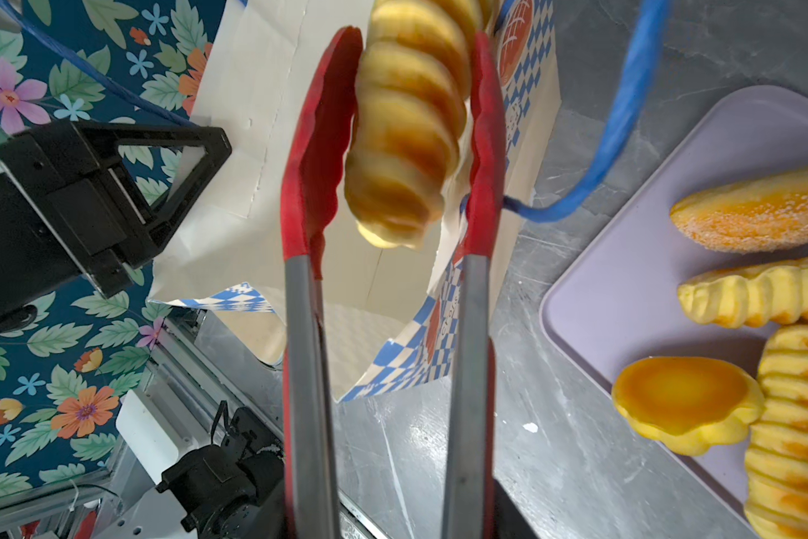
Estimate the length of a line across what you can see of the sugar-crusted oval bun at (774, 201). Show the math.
True size ≈ 5.2 cm
Edges: (769, 176), (785, 248)
Size in pixels = √((785 − 769)² + (248 − 176)²) = 74 px
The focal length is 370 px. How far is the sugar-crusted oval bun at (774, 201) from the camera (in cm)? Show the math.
Depth = focal length × true size / size in pixels = 370 × 5.2 / 74 = 26.0 cm
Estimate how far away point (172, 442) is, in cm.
51.0
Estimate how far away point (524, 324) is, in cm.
38.6
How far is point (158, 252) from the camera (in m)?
0.19
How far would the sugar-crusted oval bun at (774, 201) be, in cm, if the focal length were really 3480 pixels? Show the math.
Depth = focal length × true size / size in pixels = 3480 × 5.2 / 74 = 244.5 cm
